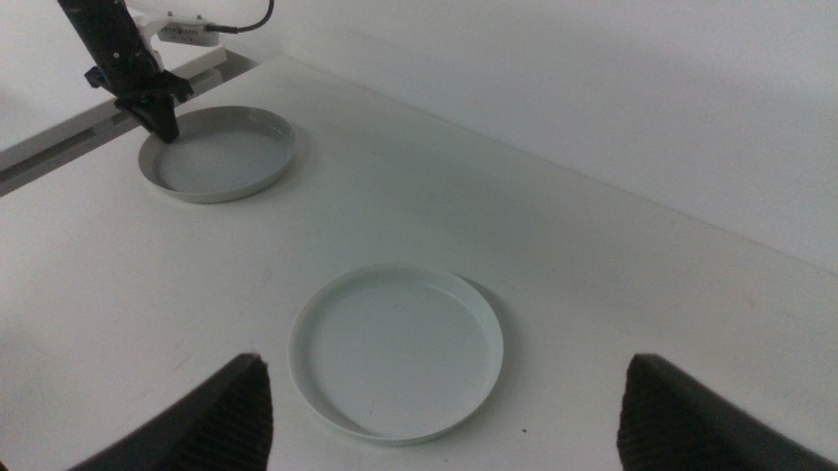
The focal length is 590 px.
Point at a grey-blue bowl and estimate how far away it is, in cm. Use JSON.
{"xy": [220, 155], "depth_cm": 74.3}
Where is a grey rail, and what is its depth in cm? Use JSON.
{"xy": [79, 138], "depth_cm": 83.6}
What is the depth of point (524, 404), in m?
0.490
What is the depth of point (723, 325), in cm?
55.4
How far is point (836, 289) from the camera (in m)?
0.587
